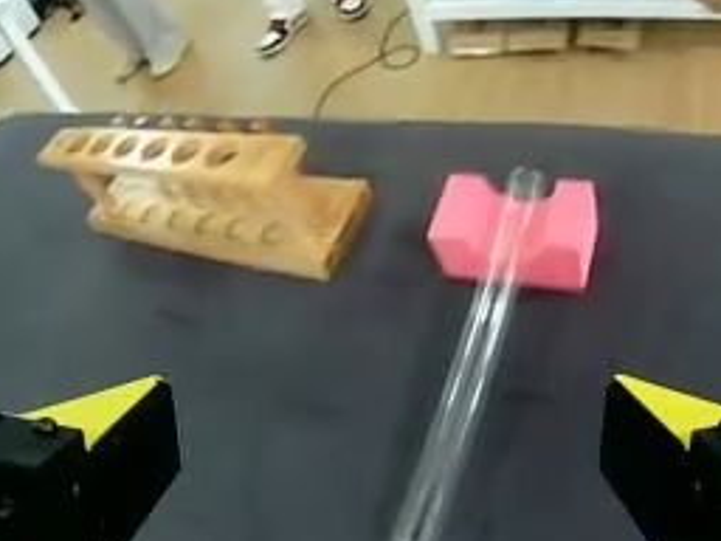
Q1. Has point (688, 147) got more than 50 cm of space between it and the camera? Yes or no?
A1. no

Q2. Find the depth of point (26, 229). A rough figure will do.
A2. 20 in

